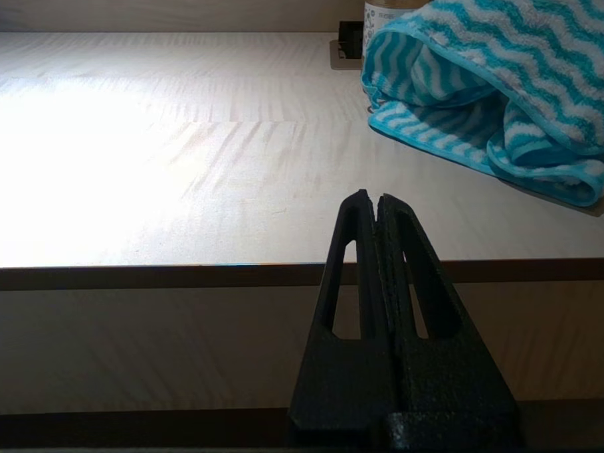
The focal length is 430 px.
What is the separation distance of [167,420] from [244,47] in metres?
0.48

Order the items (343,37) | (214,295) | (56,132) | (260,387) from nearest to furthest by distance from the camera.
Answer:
(214,295) → (260,387) → (56,132) → (343,37)

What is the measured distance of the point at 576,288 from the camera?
263 millimetres

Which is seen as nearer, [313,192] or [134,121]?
[313,192]

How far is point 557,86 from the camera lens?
291 mm

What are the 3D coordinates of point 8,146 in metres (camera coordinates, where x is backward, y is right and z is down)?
(-0.403, -0.257, -0.071)

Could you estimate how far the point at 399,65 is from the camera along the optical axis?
0.40 meters

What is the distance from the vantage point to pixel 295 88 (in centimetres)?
48.8

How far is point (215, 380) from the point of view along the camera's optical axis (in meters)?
0.34

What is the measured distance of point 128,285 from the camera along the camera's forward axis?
0.918 ft

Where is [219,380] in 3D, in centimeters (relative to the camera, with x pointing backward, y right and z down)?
(-33.7, -6.2, 11.9)

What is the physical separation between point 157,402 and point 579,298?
328 mm

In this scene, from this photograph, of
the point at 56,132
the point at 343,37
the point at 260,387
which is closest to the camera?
the point at 260,387

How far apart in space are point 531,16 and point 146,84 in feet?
1.35

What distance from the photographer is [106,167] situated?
0.37 metres

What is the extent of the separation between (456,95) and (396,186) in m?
0.12

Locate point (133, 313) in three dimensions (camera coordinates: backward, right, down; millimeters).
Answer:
(-295, -110, 58)

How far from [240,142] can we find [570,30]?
10.73 inches

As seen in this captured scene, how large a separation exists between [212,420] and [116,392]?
8.2 cm

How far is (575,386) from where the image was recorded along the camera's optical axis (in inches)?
12.90

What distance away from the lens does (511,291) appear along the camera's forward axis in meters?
0.27

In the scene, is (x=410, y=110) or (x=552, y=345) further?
(x=410, y=110)

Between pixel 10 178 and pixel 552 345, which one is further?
pixel 10 178
